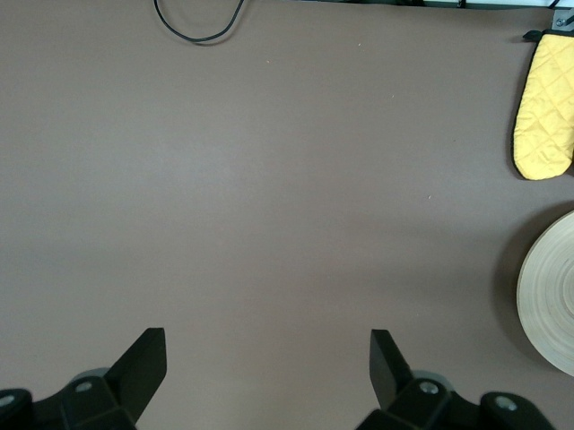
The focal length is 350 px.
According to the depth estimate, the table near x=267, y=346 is 62.6 cm from the camera.
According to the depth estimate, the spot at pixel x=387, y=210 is 59.6 cm from the camera.
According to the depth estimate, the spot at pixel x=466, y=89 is 57.5 cm from the camera.
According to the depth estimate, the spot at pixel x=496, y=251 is 59.1 cm from the camera.
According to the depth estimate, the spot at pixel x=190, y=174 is 61.2 cm from the camera.
